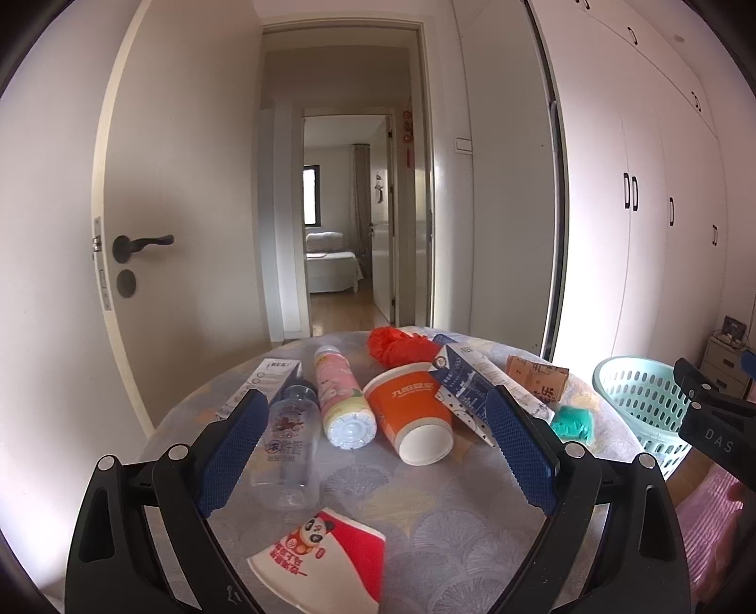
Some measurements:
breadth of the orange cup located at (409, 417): 6.6cm
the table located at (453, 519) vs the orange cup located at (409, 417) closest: the table
